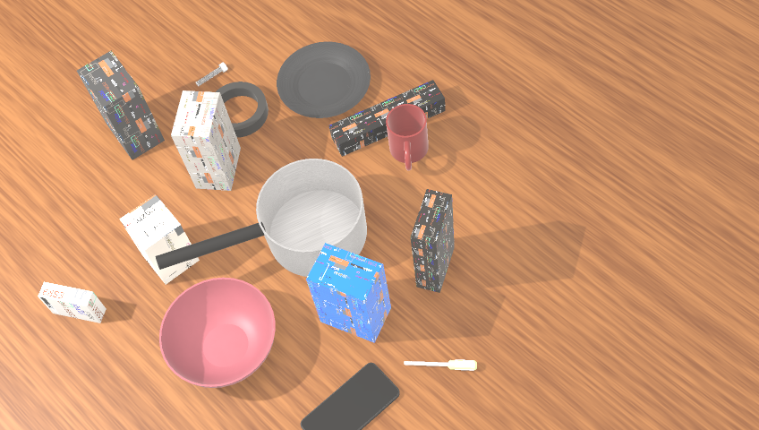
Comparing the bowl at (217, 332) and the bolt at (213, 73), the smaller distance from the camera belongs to the bowl.
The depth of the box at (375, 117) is 174 centimeters.
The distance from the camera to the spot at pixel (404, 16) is 190 centimeters.
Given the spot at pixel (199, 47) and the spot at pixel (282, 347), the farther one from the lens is the spot at pixel (199, 47).
